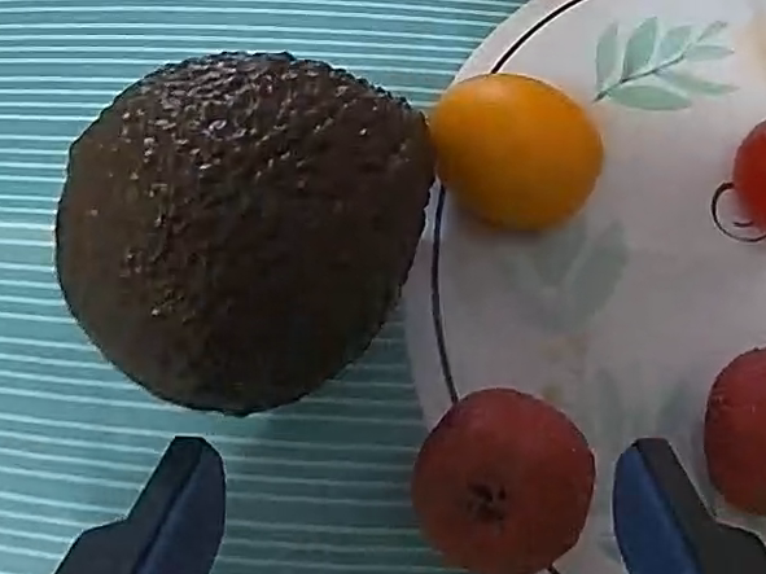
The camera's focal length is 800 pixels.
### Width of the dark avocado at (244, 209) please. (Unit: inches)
That'd be about 2.3 in.

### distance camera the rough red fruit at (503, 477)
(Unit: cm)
Close to 12.9 cm.

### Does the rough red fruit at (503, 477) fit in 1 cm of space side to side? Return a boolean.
False

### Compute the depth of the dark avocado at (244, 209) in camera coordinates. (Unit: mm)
Maybe 112 mm.

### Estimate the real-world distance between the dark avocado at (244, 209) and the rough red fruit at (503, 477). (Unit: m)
approx 0.061 m

